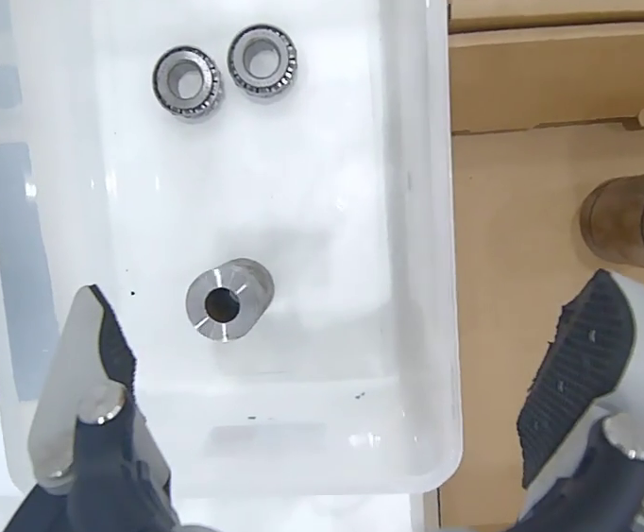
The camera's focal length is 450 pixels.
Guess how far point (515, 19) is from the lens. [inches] 7.2 in
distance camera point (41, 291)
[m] 0.285 m
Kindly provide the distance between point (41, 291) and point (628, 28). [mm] 347 mm
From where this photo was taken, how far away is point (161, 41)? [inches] 10.3 in
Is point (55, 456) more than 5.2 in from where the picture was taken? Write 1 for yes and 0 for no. 0
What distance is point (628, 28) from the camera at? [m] 0.182 m
